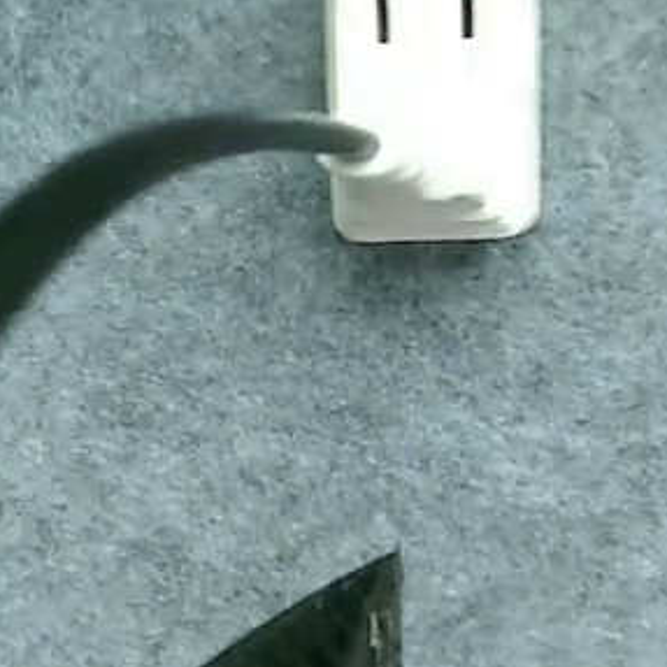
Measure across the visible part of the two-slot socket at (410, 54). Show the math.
Actual size ≈ 2.9 cm
Endpoints: (326, 54), (540, 54)
Size in the image = 540 − 326 = 214 px
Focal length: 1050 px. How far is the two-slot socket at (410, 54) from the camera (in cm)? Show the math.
Distance = focal length × actual size ÷ size in the image = 1050 × 2.9 ÷ 214 = 14.2 cm
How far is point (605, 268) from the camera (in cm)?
16.7
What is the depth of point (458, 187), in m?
0.14
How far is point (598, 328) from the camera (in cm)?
17.0
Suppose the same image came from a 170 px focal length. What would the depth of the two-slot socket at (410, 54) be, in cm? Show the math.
Distance = focal length × actual size ÷ size in the image = 170 × 2.9 ÷ 214 = 2.3 cm
